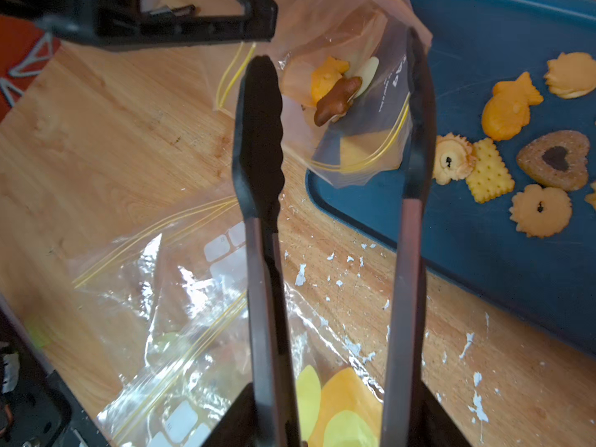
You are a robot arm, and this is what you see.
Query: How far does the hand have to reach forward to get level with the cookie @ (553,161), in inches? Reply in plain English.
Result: 6.7 inches from the fingertips.
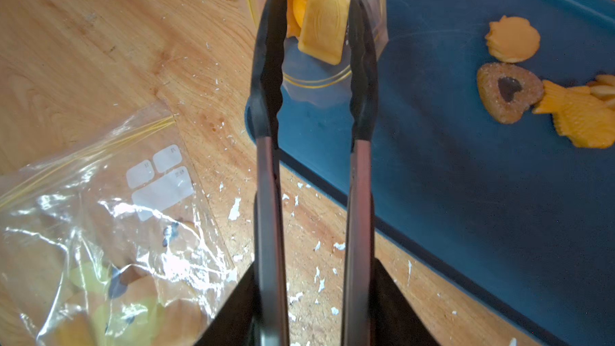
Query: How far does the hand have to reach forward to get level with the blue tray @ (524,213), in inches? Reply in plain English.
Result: 3.4 inches from the fingertips.
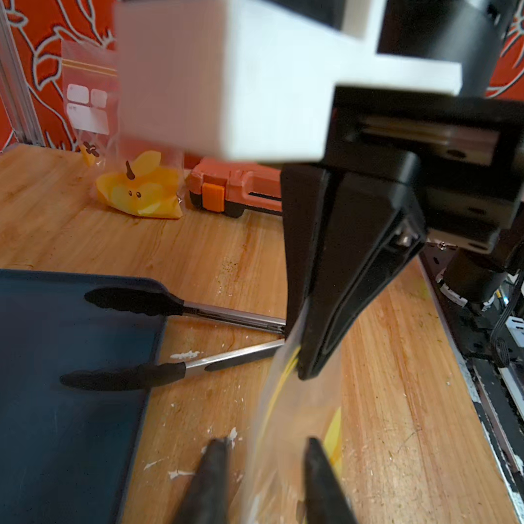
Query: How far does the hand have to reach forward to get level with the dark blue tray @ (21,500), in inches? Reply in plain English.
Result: 2.9 inches from the fingertips.
